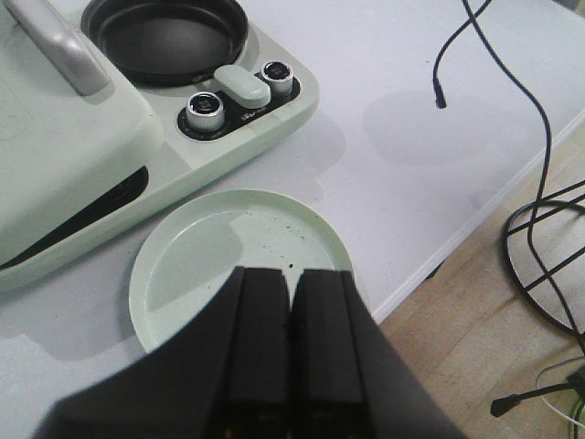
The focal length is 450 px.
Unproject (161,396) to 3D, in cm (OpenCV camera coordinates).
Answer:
(-1.9, 2.8, 6.4)

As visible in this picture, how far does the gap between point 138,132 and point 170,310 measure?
14.7 centimetres

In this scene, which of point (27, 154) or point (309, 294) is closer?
point (309, 294)

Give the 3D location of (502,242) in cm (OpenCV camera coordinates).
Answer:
(65.0, 13.6, 140.4)

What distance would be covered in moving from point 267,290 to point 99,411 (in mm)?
47

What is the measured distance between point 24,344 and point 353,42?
20.08 inches

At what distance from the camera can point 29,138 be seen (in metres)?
0.31

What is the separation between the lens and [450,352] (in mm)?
1193

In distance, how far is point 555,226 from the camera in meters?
1.48

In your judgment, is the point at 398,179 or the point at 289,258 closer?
the point at 289,258

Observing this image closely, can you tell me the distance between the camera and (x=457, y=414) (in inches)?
43.48

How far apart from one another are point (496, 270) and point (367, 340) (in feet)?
4.63

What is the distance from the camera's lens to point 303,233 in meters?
0.42

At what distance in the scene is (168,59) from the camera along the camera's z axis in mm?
464

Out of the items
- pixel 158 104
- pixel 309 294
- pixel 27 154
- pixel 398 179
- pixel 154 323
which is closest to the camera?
pixel 309 294

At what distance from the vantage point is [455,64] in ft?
2.00

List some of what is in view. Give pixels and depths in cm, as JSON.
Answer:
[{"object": "green plate", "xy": [201, 246], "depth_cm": 40.1}]

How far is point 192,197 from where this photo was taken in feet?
1.42
